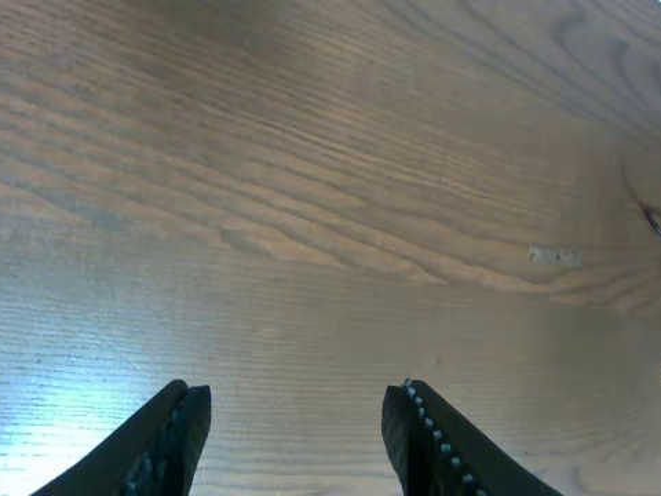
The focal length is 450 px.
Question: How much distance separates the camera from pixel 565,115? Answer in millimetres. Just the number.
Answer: 463

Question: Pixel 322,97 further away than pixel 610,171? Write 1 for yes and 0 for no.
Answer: 0

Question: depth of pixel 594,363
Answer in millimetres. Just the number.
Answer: 522

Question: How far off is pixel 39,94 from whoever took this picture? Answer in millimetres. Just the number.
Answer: 241

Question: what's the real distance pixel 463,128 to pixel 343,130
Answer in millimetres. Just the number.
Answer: 122

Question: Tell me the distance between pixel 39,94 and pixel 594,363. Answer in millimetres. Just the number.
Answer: 583

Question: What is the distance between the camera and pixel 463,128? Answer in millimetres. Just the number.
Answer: 399

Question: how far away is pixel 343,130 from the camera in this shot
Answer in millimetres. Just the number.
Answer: 340

